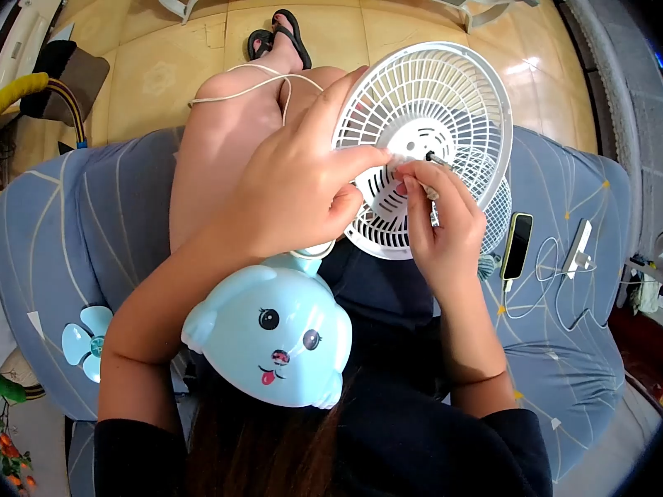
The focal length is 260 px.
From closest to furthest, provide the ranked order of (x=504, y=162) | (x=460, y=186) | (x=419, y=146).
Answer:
(x=460, y=186) → (x=419, y=146) → (x=504, y=162)

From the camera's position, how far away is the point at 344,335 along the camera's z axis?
184 millimetres

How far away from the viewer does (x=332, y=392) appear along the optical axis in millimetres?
168

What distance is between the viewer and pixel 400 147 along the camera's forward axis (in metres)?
0.21

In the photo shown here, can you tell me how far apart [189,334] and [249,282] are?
0.06 m

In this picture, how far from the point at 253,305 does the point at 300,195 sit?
0.249 ft

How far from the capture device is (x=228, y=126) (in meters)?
0.27

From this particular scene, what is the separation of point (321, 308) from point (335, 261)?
0.440ft

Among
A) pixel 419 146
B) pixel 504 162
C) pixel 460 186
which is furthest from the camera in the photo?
pixel 504 162

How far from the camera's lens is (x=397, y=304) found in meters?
0.33

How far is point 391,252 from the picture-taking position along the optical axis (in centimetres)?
27.0

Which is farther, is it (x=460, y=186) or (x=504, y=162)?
(x=504, y=162)

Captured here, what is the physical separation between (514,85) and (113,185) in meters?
1.40

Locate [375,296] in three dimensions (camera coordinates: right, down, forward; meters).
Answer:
(0.057, 0.062, 0.320)

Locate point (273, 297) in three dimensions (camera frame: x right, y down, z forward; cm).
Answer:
(-3.7, 3.2, 16.0)

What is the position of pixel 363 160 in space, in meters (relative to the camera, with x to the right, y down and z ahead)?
(0.023, -0.060, 0.168)

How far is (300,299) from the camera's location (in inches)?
6.61

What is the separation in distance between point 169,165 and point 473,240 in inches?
16.36

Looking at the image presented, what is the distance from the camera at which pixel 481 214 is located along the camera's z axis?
181 mm

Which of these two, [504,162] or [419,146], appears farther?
[504,162]

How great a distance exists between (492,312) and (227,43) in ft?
3.56

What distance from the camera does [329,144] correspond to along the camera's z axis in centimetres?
16.3
